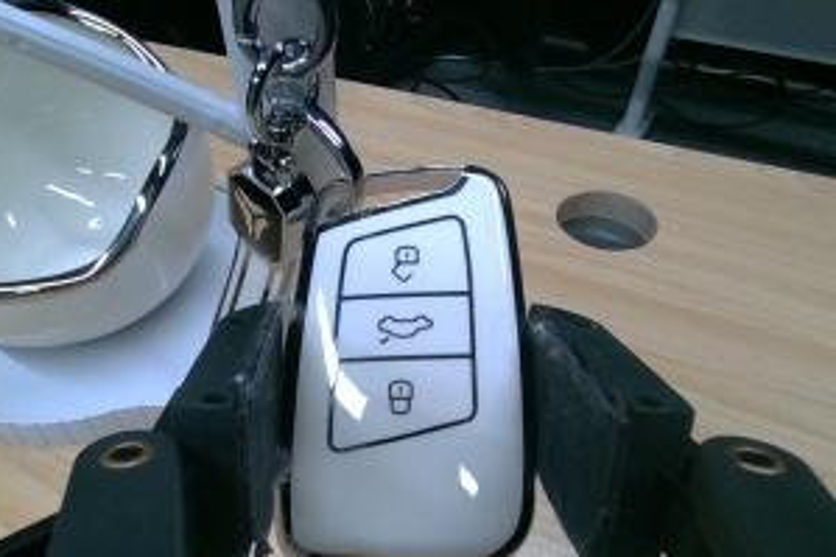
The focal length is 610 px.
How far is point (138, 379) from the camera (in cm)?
24.3
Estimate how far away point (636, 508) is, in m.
0.072
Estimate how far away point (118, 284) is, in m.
0.216
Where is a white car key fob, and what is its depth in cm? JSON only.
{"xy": [409, 474], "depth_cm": 8.6}
